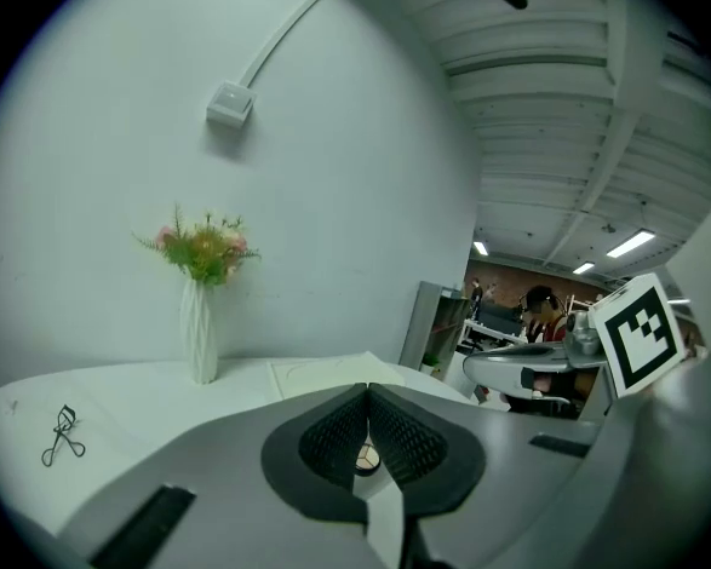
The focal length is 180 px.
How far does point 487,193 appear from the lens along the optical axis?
2187mm

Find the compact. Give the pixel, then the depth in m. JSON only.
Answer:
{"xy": [366, 459], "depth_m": 0.201}

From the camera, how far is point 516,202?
2.081m

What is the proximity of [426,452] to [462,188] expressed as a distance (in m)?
1.605

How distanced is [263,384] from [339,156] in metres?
0.643

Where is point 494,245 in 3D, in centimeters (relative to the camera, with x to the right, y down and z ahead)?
(362.5, -107.5, 404.6)

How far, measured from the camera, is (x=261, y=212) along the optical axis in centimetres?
40.1

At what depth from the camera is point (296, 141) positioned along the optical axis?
1.329 feet

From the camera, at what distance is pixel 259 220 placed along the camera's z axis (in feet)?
1.324

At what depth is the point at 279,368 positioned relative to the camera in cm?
31.1

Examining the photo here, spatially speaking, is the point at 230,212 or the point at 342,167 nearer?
the point at 230,212

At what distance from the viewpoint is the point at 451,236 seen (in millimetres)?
1196

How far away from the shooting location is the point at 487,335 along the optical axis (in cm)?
342.8

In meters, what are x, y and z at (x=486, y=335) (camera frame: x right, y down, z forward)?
(2.895, 1.124, 3.430)

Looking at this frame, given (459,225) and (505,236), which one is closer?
(459,225)

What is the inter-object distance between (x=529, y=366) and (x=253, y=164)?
0.571 meters

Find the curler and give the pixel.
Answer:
(61, 436)

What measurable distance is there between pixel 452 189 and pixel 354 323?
1108mm

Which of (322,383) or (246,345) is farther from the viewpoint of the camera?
(246,345)
